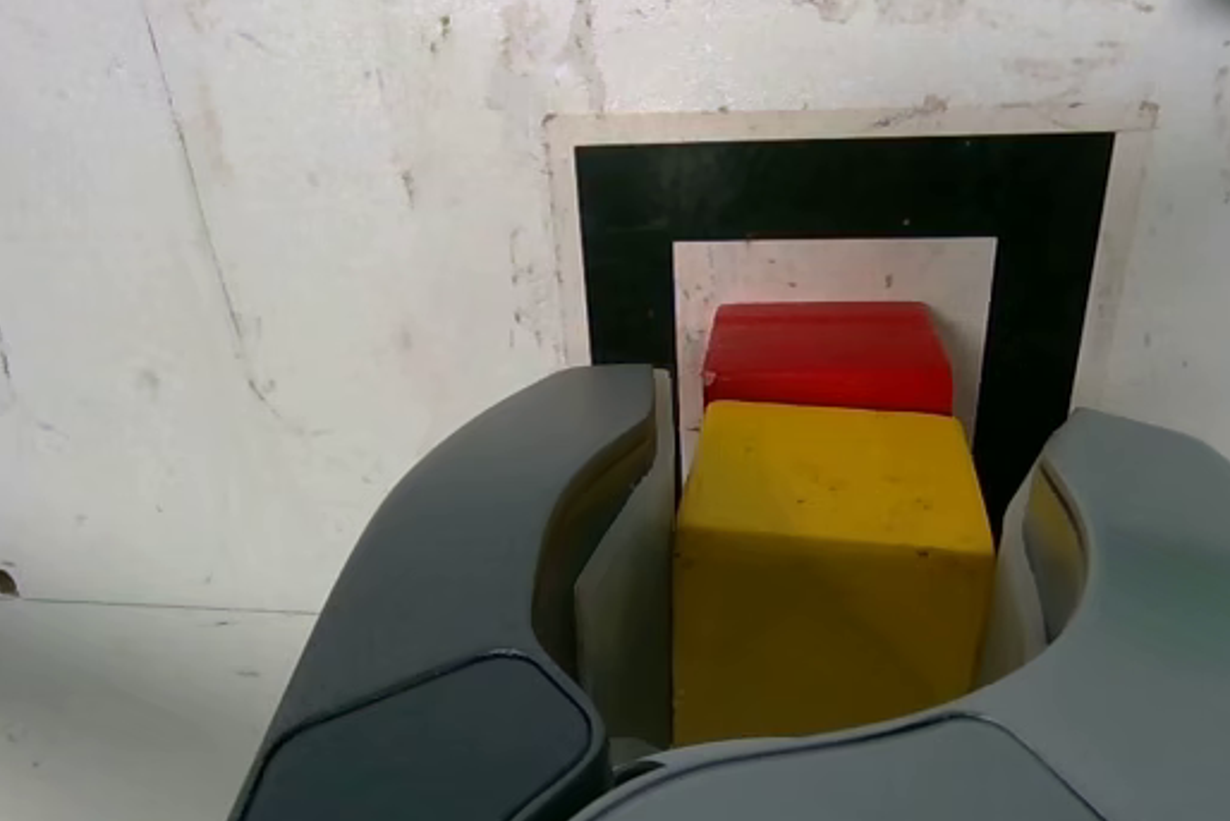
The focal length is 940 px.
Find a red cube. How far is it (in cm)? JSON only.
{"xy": [829, 355], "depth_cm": 15.6}
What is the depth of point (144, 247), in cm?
19.6
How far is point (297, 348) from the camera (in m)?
0.202
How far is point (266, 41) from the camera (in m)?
0.173
